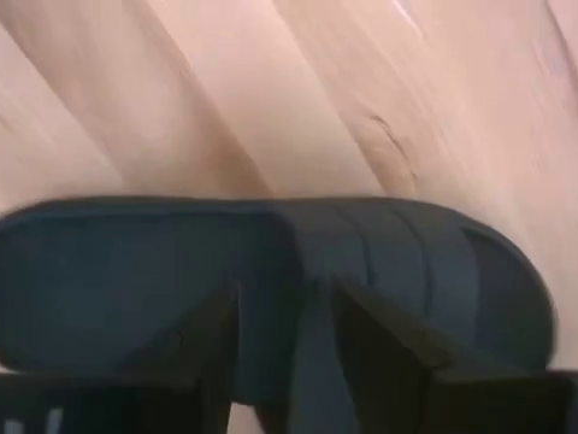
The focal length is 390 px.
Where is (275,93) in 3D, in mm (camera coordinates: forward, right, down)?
(159, -6, -50)

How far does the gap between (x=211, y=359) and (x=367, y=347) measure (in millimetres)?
35

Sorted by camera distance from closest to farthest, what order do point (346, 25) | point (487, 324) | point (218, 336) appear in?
1. point (218, 336)
2. point (346, 25)
3. point (487, 324)

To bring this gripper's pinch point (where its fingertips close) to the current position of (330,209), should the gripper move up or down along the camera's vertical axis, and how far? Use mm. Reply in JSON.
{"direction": "up", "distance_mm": 22}

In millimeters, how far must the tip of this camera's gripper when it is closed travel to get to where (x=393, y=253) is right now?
49

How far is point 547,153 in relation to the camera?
0.590 feet

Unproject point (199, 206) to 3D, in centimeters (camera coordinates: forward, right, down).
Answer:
(16.0, -3.7, -0.4)

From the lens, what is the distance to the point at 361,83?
162 mm

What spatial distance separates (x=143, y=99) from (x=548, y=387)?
154 millimetres

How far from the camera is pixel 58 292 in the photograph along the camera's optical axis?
0.16m

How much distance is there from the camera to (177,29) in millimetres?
149

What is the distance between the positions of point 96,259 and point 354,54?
0.14 meters

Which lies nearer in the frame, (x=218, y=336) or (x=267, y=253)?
(x=218, y=336)

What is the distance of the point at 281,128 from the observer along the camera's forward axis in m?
0.16

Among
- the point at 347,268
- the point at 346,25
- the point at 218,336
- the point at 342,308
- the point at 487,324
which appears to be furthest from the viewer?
the point at 487,324

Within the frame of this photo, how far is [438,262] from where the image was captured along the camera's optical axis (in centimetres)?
14.9

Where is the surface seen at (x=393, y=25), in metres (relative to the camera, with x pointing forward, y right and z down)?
(0.158, 0.041, -0.075)

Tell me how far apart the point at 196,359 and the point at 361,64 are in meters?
0.14

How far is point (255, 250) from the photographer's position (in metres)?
0.16

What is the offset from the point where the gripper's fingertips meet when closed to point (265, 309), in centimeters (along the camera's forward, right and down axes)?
(5.6, -1.1, 2.0)

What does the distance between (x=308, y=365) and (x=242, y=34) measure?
0.12m

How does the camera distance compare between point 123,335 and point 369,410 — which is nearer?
point 369,410

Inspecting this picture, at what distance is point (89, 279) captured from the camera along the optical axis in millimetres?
159

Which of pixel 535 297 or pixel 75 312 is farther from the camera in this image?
pixel 535 297

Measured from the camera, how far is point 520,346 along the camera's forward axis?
18.5 cm

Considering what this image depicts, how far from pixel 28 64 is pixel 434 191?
0.18m

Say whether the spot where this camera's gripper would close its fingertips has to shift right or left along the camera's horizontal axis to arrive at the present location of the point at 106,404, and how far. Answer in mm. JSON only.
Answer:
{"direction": "left", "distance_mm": 17}
